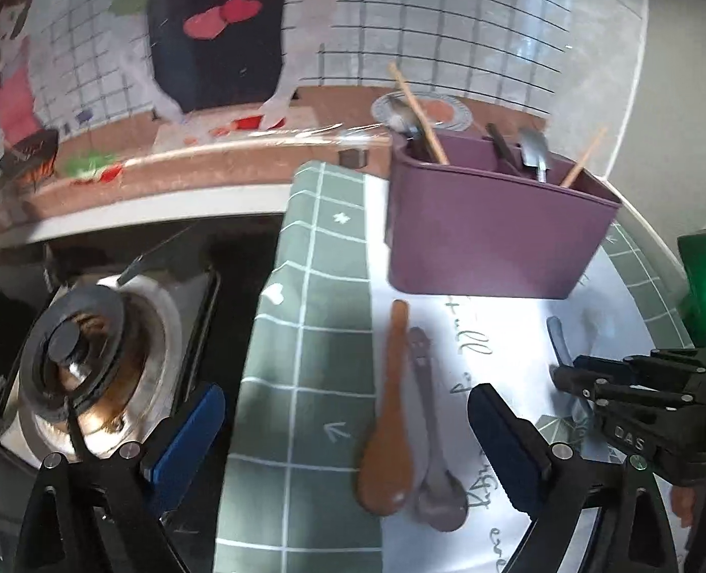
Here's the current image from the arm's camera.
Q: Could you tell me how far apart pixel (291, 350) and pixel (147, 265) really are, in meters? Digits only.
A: 0.12
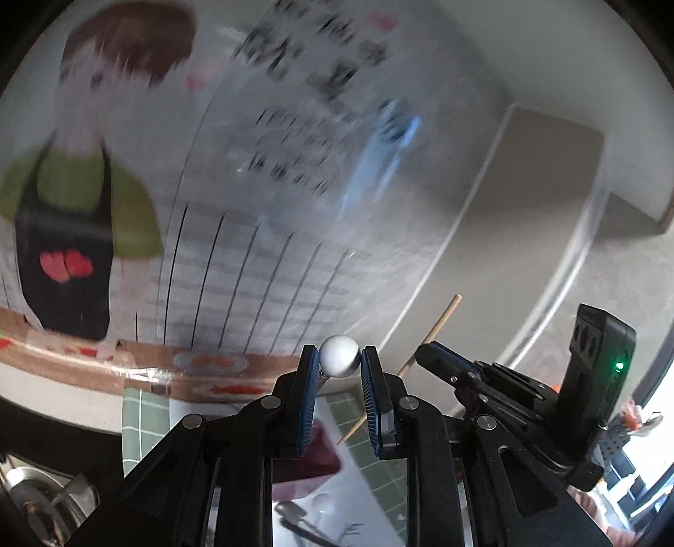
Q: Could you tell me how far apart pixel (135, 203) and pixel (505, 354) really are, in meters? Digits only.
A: 0.50
